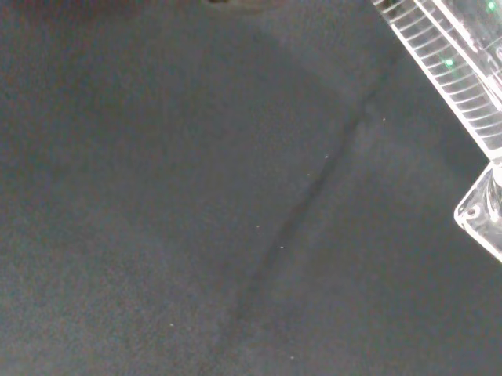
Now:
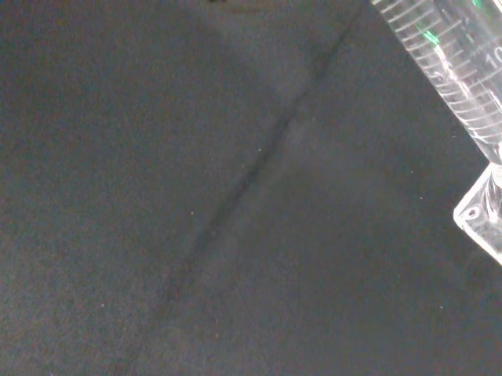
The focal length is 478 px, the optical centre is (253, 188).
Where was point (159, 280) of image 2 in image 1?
[228, 297]
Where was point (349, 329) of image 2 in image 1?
[440, 351]
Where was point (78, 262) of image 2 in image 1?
[146, 280]
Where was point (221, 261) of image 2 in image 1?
[292, 276]
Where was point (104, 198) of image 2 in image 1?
[169, 214]
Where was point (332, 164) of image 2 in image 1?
[408, 168]
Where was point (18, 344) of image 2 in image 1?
[89, 366]
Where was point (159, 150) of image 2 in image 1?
[221, 163]
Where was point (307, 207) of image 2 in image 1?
[382, 216]
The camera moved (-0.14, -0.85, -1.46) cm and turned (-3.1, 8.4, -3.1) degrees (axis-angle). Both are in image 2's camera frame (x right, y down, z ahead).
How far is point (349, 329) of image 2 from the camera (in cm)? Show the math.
In image 1: (440, 351)
Lens distortion: small
Without the rotation = (440, 351) rotated by (3.1, -8.4, 3.1) degrees = (353, 324)
Shift in y = 324 - 329 = -5 px, too small to triangulate
Depth ≈ 33.2 cm
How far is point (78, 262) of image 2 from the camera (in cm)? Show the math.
In image 1: (146, 280)
Lens distortion: small
Without the rotation = (146, 280) rotated by (3.1, -8.4, 3.1) degrees = (66, 249)
Shift in y = 249 - 262 = -13 px
Pixels from centre = 249 - 188 = 61 px
Depth = (focal length × move down - pixels from centre × move ahead) / shift = (478 × (-0.85) - 61 × (-1.46)) / (-13) = (-406.3 - (-89.06)) / (-13) = -317.24 / (-13) = 24.4 cm
